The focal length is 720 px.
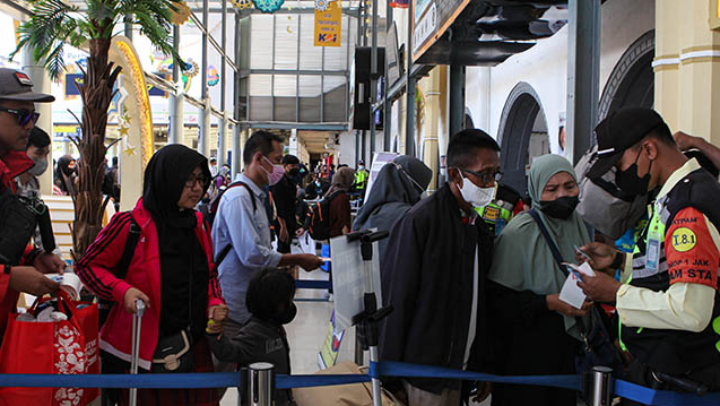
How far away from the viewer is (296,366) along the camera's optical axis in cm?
575

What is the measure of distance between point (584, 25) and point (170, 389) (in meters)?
3.44

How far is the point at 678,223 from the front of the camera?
2139 millimetres

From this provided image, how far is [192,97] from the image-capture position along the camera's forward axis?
74.0 ft

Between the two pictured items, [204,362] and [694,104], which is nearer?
[204,362]

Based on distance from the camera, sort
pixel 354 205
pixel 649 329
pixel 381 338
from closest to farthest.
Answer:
pixel 649 329, pixel 381 338, pixel 354 205

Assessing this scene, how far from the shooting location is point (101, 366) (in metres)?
2.86

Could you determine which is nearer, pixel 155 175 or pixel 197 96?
pixel 155 175

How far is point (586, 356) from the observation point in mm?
2957

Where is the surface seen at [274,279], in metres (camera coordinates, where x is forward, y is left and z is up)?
(3.06, 0.37, -0.33)

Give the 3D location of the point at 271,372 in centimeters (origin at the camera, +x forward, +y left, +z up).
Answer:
(237, 29, -57)

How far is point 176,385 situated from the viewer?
2.42 meters

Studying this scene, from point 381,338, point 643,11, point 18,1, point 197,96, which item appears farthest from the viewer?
point 197,96

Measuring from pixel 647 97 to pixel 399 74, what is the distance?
6000 mm

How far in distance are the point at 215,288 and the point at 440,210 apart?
1.07 meters

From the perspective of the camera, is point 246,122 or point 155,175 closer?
point 155,175

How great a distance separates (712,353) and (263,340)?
1759mm

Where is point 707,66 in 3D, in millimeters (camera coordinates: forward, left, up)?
(4577, -2158, 850)

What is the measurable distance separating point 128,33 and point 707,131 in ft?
36.2

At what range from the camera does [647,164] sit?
2.36 meters

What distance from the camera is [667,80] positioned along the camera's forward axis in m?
4.99

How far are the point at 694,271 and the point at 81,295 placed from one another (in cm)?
303

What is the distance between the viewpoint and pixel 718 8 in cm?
437
